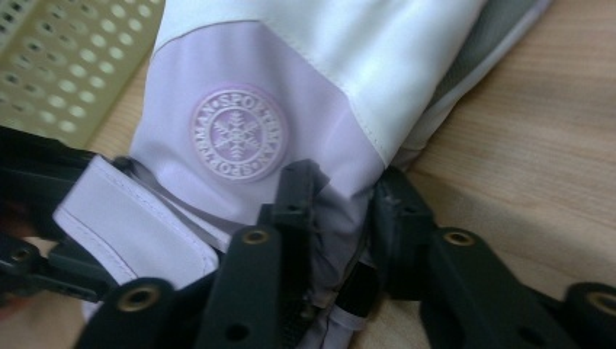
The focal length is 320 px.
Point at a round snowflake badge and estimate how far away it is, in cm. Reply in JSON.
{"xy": [238, 122], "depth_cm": 9.1}
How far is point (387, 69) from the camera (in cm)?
8.4
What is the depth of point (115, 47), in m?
0.267
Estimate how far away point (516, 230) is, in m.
0.098
